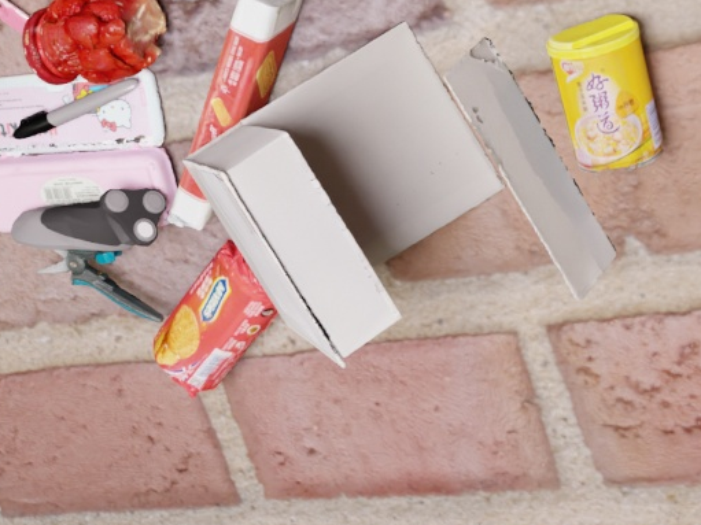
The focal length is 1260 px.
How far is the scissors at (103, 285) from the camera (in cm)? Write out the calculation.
Opposite edges: (46, 267), (162, 321)
True size parallel to the image plane ≈ 11.9 cm
Apparent size = √((162 − 46)² + (321 − 267)²) = 128 px
Distance from the camera = focal length × true size ÷ apparent size = 1260 × 11.9 ÷ 128 = 117.1 cm
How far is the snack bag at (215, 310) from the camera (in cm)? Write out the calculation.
Opposite edges: (254, 275), (169, 375)
True size parallel to the image plane ≈ 12.0 cm
Apparent size = √((254 − 169)² + (375 − 275)²) = 131 px
Distance from the camera = focal length × true size ÷ apparent size = 1260 × 12.0 ÷ 131 = 115.4 cm
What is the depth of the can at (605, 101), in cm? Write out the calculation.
Opposite edges: (589, 20), (630, 168)
True size parallel to the image plane ≈ 11.5 cm
Apparent size = √((630 − 589)² + (168 − 20)²) = 154 px
Distance from the camera = focal length × true size ÷ apparent size = 1260 × 11.5 ÷ 154 = 94.1 cm
